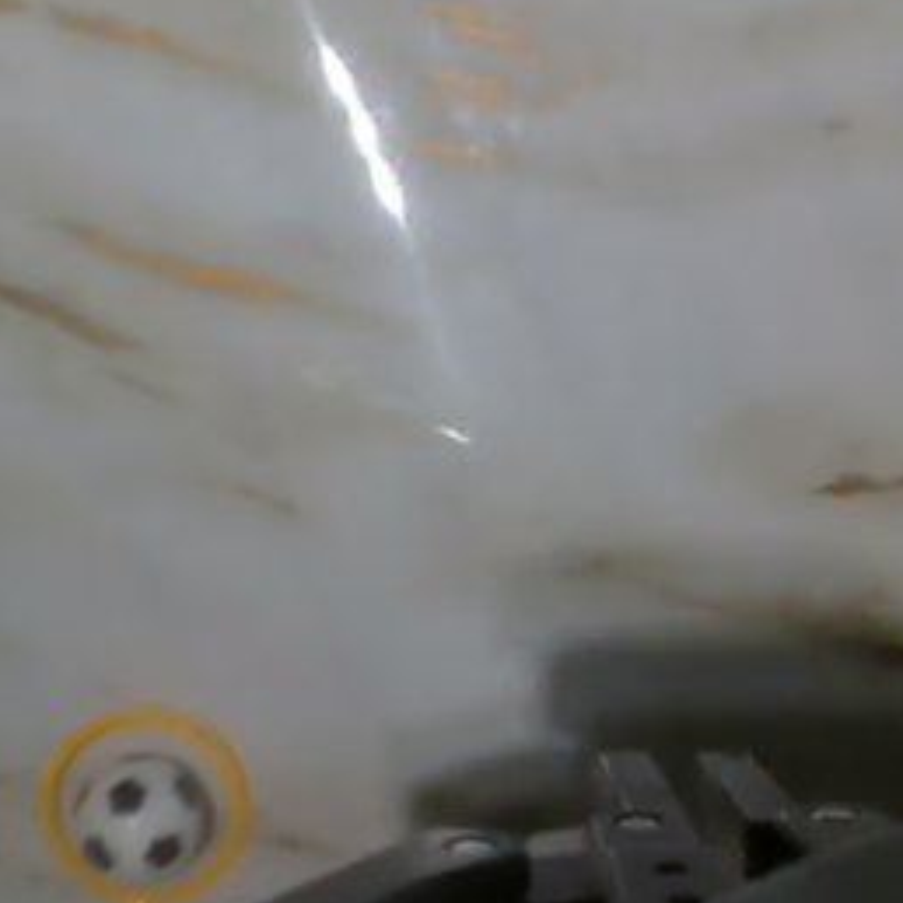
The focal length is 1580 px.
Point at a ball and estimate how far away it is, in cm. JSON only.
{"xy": [141, 803], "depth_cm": 43.1}
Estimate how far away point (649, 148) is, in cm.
44.5
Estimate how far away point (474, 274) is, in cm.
44.9
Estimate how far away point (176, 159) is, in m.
0.451
